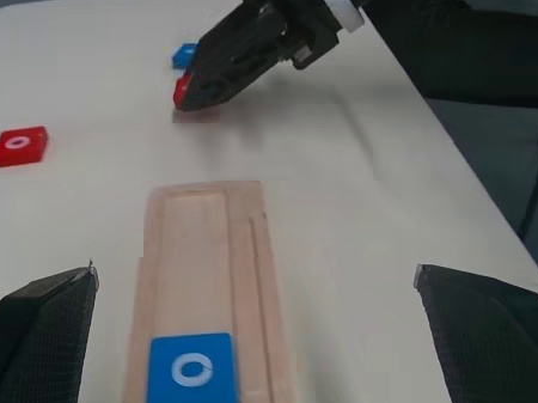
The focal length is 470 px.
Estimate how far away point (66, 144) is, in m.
0.311
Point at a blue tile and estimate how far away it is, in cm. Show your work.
Location: (191, 368)
Opposite edges: (148, 375), (234, 371)
Apparent span = √((234 - 148)² + (375 - 371)²) = 86 px
Real span ≈ 3.0 cm
Distance = focal length × real span / apparent span = 470 × 3.0 / 86 = 16.4 cm
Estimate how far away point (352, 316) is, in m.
0.189
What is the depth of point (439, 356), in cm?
9.4
